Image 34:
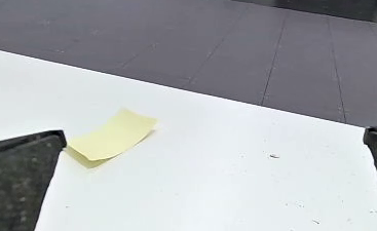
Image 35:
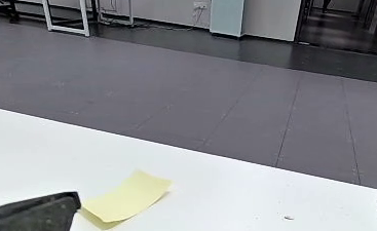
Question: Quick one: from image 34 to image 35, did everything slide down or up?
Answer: down

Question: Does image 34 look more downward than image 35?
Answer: yes

